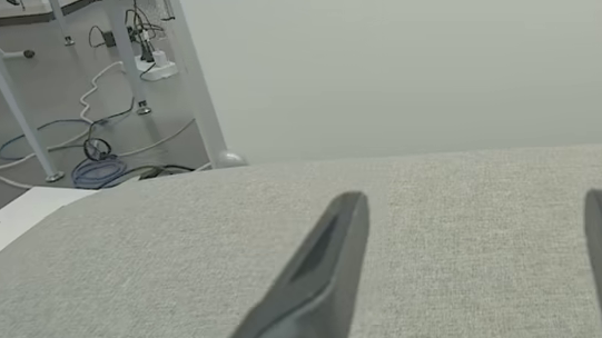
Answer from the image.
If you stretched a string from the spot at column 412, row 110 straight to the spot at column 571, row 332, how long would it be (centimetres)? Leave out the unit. 46.6
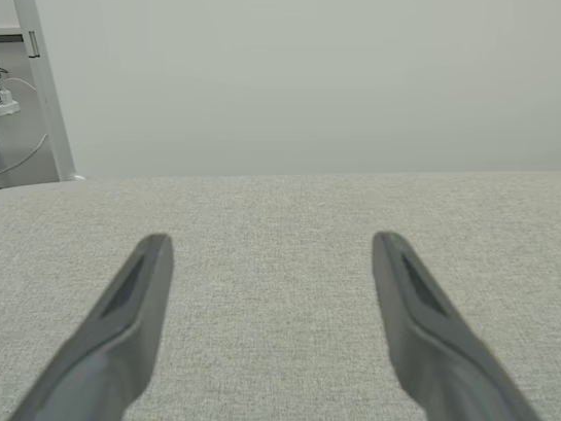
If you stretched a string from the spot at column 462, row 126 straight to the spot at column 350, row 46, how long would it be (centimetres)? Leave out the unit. 19.6
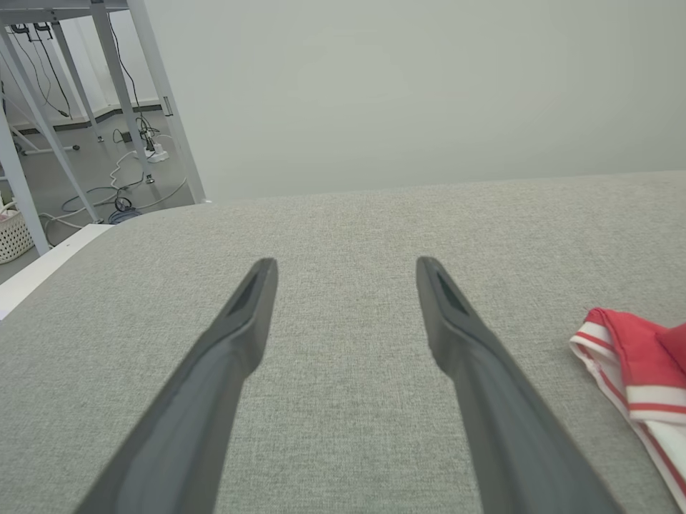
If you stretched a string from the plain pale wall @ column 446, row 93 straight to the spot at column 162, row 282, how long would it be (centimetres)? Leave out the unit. 54.6
